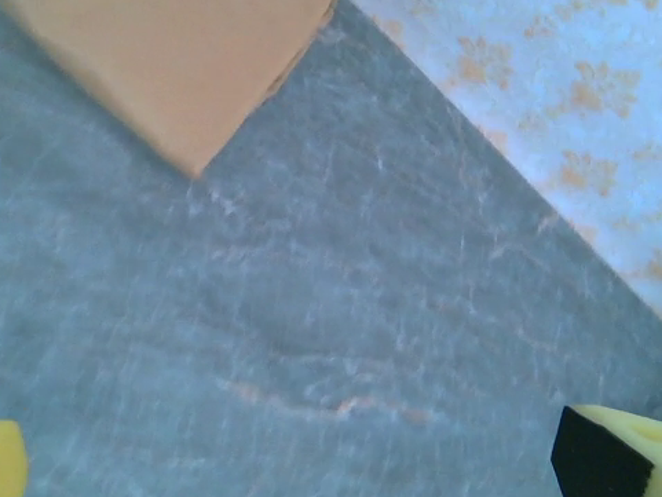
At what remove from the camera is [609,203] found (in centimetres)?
52.1

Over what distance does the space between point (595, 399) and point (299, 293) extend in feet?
1.038

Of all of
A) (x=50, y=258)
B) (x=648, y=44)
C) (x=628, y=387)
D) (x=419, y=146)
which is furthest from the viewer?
(x=628, y=387)

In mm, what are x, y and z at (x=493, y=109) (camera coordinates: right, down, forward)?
(145, -125, 495)

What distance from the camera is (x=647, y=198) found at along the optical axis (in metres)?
0.499

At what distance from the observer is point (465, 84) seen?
0.487 meters

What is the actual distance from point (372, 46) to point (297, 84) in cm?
8.7

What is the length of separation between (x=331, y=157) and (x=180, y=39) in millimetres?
141

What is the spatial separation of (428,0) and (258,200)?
220mm

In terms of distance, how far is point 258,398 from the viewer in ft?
1.169

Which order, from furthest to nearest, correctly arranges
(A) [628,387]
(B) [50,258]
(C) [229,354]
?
(A) [628,387], (C) [229,354], (B) [50,258]

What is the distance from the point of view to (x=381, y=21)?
0.462m

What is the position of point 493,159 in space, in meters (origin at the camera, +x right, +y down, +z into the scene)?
(0.148, -0.082, 0.507)

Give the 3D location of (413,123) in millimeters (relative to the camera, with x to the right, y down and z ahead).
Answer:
(70, -106, 465)

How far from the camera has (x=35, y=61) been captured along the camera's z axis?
31.6 cm

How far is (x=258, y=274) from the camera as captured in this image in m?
0.370

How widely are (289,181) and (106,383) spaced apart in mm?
185

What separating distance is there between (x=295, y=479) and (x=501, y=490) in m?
0.187

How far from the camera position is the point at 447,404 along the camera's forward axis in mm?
435

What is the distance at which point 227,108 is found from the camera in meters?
0.350

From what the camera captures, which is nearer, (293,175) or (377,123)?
(293,175)

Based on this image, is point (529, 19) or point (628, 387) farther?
point (628, 387)

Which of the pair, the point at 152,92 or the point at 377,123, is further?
the point at 377,123
